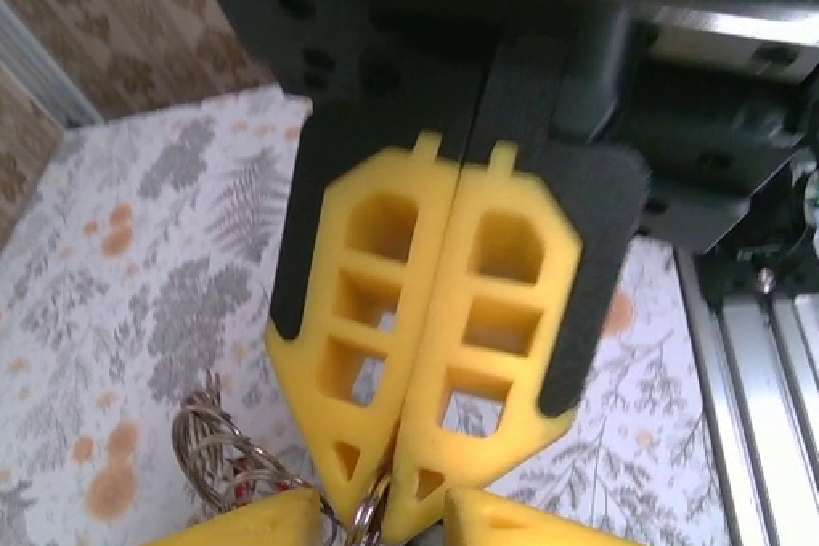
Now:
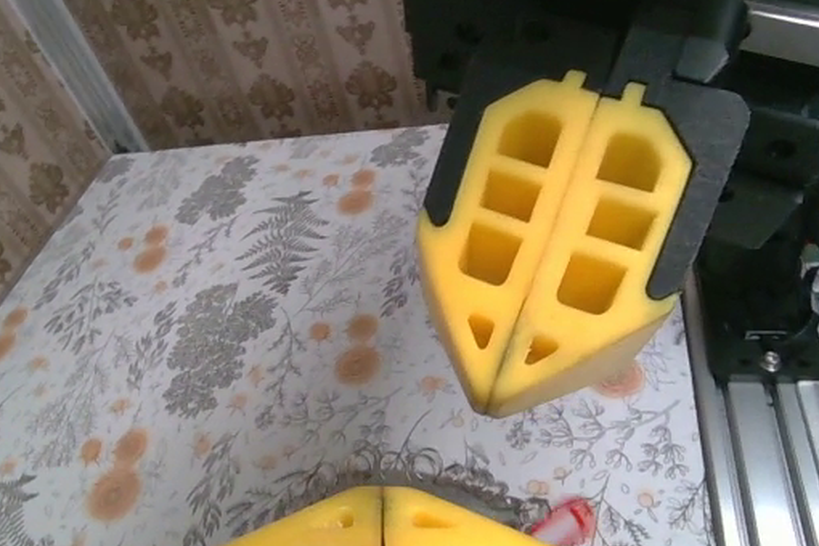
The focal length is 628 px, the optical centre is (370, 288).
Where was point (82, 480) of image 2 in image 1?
[78, 481]
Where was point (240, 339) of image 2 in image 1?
[218, 316]
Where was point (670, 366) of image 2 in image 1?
[660, 297]
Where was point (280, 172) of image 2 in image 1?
[239, 131]
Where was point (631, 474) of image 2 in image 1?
[629, 415]
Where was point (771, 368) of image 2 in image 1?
[766, 288]
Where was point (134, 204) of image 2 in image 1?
[94, 184]
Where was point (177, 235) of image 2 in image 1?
[141, 212]
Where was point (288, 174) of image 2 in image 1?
[247, 132]
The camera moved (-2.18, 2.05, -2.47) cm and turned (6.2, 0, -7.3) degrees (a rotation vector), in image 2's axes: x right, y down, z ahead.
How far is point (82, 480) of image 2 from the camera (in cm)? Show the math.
Match in image 1: (78, 481)
Lens distortion: small
With the camera's turn undone = (78, 481) rotated by (-6.2, 0, 7.3) degrees = (40, 517)
Disparity in x = 40 − 82 = -42 px
Pixels from centre = 40 − 370 = -330 px
Depth = (focal length × move right − pixels from centre × move ahead) ÷ disparity = (628 × (-2.18) − (-330) × (-2.47)) ÷ (-42) = (-1369.04 − 815.1) ÷ (-42) = -2184.14 ÷ (-42) = 52.0 cm
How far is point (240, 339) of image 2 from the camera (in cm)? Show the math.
Match in image 1: (218, 316)
Lens distortion: small
With the camera's turn undone = (218, 316) rotated by (-6.2, 0, 7.3) degrees = (210, 365)
Disparity in x = 210 − 240 = -30 px
Pixels from centre = 210 − 370 = -160 px
Depth = (focal length × move right − pixels from centre × move ahead) ÷ disparity = (628 × (-2.18) − (-160) × (-2.47)) ÷ (-30) = (-1369.04 − 395.2) ÷ (-30) = -1764.24 ÷ (-30) = 58.8 cm
